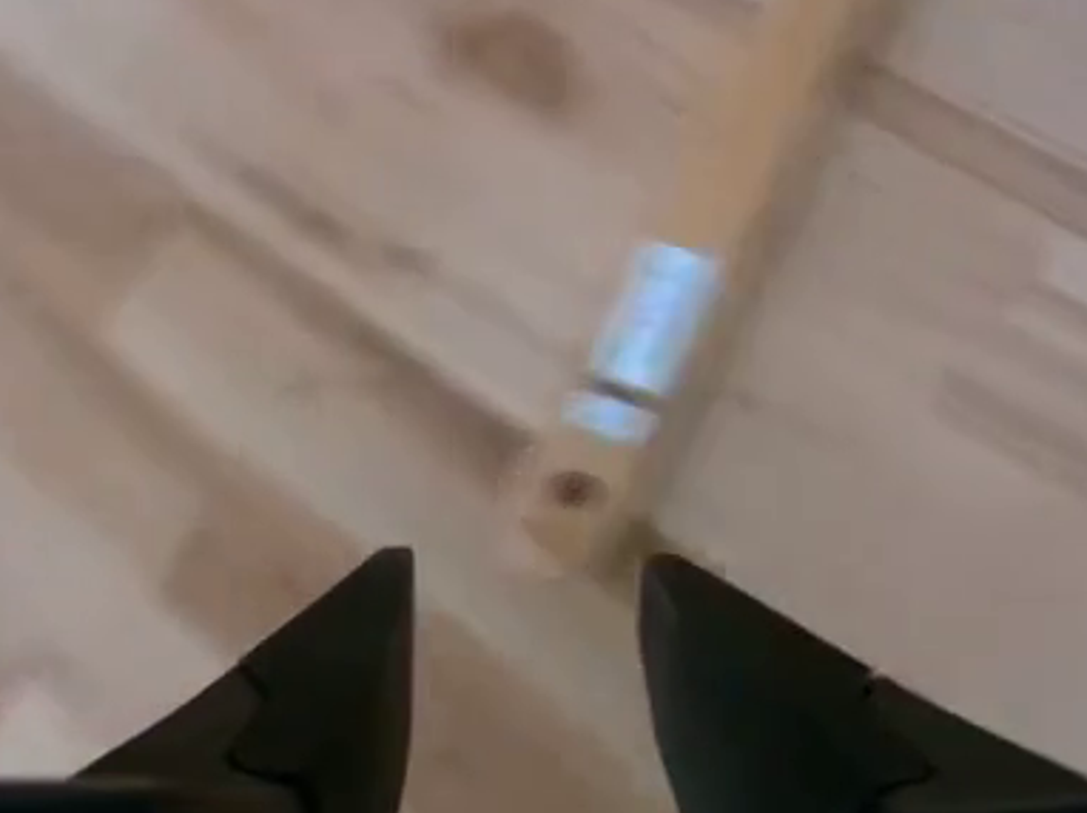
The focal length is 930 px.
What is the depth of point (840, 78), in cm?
18.2
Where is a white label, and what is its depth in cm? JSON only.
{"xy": [644, 342], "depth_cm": 19.3}
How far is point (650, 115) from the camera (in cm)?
19.4
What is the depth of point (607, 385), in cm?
19.6
